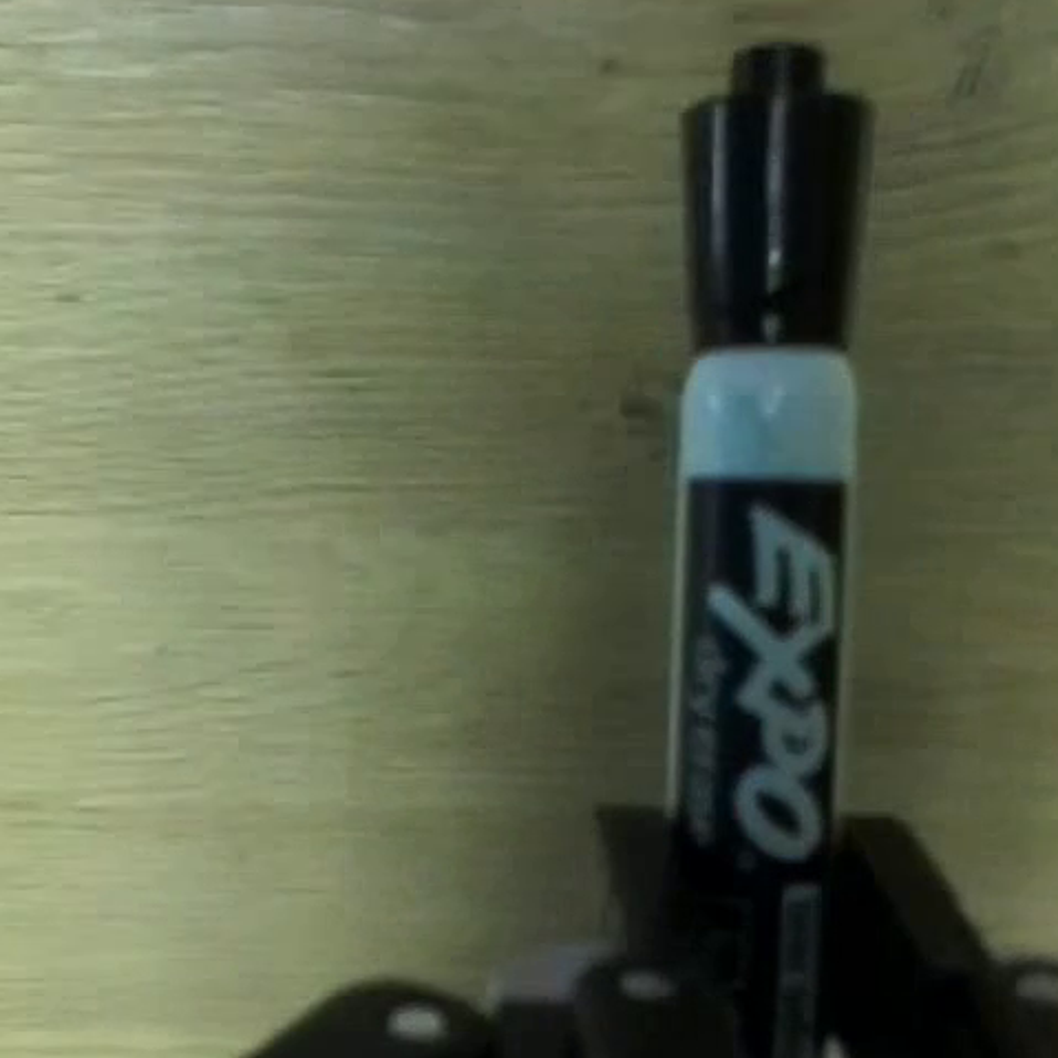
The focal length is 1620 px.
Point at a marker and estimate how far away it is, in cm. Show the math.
Position in the image: (774, 140)
Edge pixels: (679, 574), (847, 578)
Apparent size = √((847 - 679)² + (578 - 574)²) = 168 px
True size ≈ 1.7 cm
Depth = focal length × true size / apparent size = 1620 × 1.7 / 168 = 16.4 cm
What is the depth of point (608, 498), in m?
0.33
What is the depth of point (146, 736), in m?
0.36
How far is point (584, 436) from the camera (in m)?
0.32
